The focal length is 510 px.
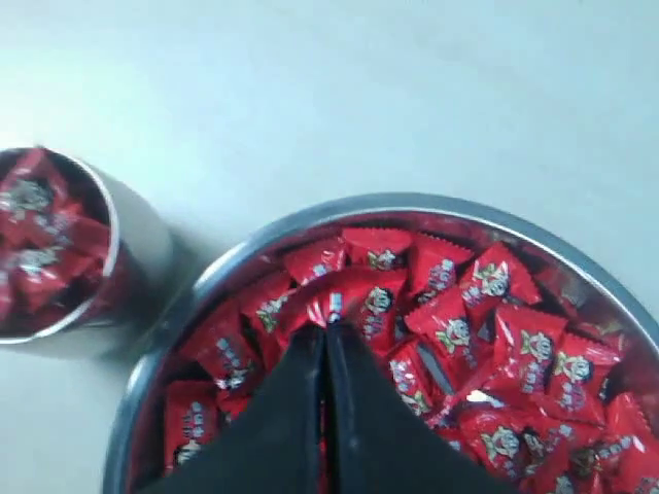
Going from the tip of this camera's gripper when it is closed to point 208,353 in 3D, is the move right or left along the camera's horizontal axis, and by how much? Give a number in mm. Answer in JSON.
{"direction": "left", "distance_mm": 48}

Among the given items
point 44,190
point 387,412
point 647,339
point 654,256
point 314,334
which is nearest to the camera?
point 387,412

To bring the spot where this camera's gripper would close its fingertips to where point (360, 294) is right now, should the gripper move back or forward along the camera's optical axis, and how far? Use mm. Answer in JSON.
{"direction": "forward", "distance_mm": 96}

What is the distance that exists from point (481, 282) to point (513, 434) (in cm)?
6.1

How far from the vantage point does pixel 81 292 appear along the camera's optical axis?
0.544 feet

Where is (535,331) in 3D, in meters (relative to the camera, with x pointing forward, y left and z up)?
(0.218, -0.089, -0.045)

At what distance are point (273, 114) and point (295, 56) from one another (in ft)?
0.112

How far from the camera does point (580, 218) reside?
24.9 cm

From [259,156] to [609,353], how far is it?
178 mm

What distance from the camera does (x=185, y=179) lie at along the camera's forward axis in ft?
0.826

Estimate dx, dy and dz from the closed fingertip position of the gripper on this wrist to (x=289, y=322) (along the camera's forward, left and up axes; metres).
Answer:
(0.095, 0.016, -0.009)

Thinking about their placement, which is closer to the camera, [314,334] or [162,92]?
[314,334]

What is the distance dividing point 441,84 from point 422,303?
0.377 feet

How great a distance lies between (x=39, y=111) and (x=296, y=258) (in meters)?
0.155

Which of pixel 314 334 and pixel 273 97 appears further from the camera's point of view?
pixel 273 97

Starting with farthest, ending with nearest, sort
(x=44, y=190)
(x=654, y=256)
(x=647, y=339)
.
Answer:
1. (x=654, y=256)
2. (x=647, y=339)
3. (x=44, y=190)

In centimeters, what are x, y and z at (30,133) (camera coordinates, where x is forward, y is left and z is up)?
(25.6, 14.9, 4.6)

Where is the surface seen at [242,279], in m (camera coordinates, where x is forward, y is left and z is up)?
(0.213, 0.036, -0.022)

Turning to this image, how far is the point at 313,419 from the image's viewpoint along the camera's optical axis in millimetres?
77

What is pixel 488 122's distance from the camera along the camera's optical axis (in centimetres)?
25.9

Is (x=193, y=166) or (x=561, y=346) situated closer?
(x=561, y=346)

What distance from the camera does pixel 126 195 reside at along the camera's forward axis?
0.192m

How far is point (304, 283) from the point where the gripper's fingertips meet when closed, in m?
0.100

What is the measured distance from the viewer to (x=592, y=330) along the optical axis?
0.215 meters

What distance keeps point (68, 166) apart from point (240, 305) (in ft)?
0.278

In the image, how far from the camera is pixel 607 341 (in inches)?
8.35

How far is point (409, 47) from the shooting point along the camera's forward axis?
26.7 centimetres
